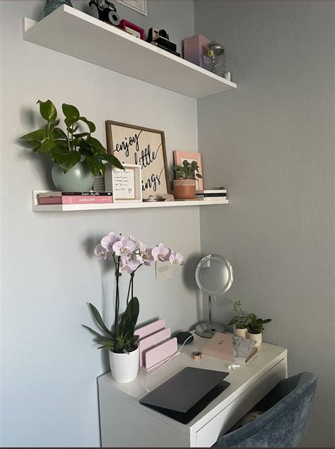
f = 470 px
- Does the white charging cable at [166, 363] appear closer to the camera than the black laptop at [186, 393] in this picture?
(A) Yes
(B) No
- B
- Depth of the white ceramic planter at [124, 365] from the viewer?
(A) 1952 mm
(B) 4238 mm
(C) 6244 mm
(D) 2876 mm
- A
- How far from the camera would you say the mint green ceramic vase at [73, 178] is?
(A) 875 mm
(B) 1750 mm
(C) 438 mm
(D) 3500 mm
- B
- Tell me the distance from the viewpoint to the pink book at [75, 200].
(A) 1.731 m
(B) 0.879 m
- A
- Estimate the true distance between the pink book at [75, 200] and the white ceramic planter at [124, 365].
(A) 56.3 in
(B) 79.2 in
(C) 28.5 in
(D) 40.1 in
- C
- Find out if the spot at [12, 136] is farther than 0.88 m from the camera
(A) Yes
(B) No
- A
